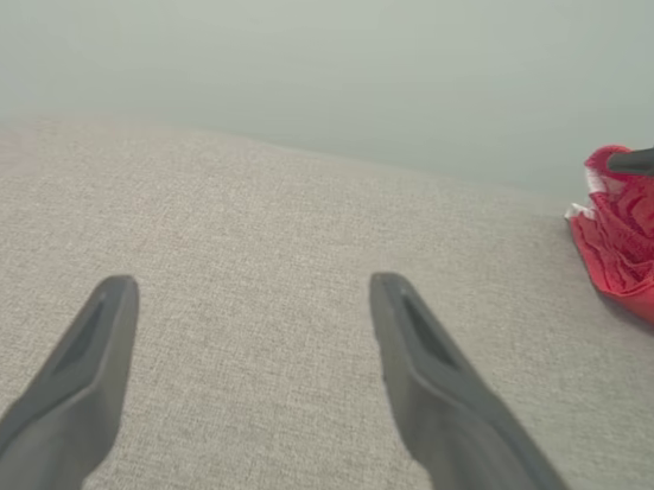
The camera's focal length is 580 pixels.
Is the point at (x=192, y=420) nearer the camera than the point at (x=262, y=195), or is it the reverse? Answer: That would be the point at (x=192, y=420).
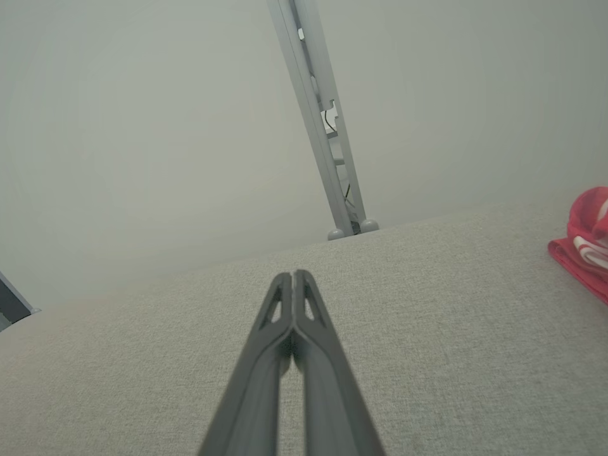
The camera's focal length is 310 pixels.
Is the point at (x=475, y=229) nearer the camera than the point at (x=510, y=83), or is it the reverse? Answer: That would be the point at (x=475, y=229).
